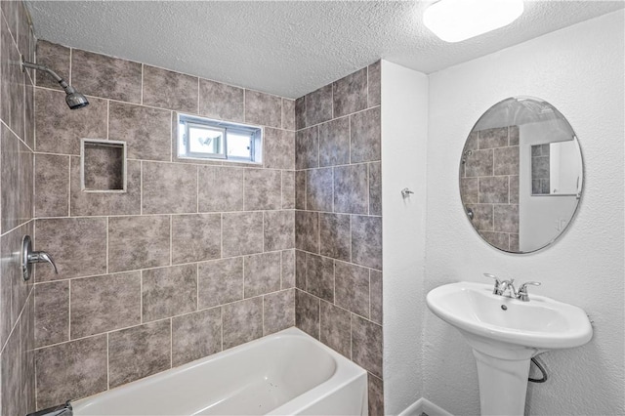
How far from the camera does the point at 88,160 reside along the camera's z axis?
1722 mm

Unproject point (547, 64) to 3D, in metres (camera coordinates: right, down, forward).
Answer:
(1.23, -0.75, 1.57)

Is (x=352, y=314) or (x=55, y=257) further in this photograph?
(x=352, y=314)

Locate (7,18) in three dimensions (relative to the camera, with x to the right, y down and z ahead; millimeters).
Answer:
(-976, -607, 959)

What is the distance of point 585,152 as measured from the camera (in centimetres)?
146

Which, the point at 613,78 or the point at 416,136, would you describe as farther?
the point at 416,136

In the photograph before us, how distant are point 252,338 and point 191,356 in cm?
46

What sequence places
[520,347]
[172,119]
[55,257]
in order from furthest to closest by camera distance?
[172,119]
[55,257]
[520,347]

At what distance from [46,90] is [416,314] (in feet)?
8.37

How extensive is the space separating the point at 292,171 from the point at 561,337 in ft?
6.47

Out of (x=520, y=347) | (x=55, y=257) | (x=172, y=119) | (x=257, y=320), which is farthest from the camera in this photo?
(x=257, y=320)

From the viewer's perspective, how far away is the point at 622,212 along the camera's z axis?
4.44 feet

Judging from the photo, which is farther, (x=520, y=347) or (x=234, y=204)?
(x=234, y=204)

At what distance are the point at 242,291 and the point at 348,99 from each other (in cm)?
160

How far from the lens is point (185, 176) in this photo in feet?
6.60

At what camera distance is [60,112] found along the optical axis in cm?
162

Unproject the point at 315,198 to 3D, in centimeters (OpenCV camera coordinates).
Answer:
(3, -7, 233)

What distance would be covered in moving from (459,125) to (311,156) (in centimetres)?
106

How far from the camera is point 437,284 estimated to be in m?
2.04

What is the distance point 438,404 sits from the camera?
2.01 metres

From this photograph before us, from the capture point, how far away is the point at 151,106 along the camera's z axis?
6.17ft

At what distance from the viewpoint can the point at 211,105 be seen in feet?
6.93

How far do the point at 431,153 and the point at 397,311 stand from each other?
42.6 inches
